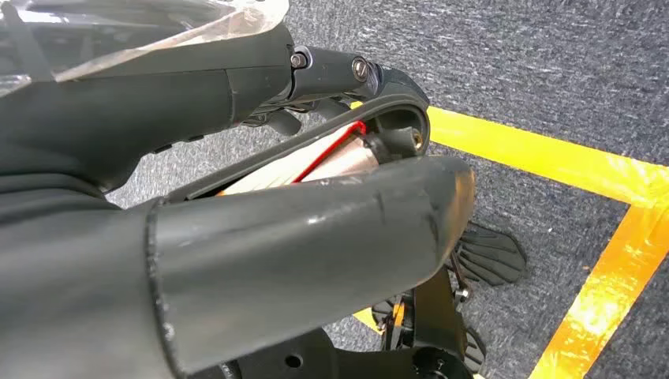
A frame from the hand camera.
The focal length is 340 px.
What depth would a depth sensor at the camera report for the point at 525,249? In camera coordinates, the point at 525,249 has a depth of 0.59 metres.
